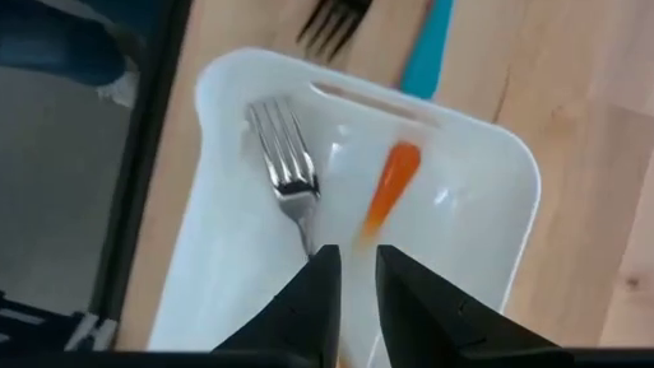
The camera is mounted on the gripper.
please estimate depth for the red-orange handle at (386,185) Its depth is about 23.2 cm.
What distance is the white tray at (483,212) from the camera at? The camera is 23.7 cm from the white tray at (483,212).
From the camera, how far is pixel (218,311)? Depth: 23.8 cm.
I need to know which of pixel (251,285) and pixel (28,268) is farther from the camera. The farther one is pixel (28,268).
